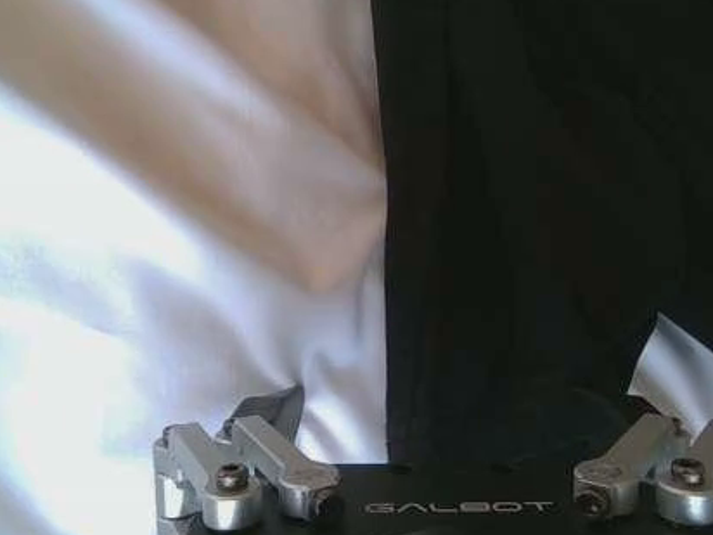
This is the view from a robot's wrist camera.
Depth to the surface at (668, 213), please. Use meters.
0.327 m
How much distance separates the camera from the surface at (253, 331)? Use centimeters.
21.6 cm
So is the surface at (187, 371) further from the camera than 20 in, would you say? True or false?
False
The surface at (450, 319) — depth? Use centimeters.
24.4 cm
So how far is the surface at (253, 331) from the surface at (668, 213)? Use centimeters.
22.2 cm
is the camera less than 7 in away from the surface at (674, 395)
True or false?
False
